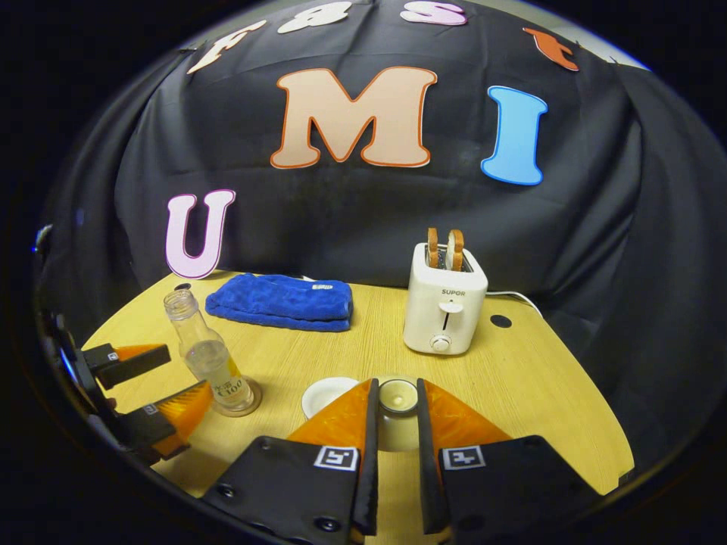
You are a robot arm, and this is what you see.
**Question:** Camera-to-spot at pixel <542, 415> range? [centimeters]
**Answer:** 23.8

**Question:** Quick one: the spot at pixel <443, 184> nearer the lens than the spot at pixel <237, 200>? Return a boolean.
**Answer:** true

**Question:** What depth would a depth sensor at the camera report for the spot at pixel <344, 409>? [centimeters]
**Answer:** 10.6

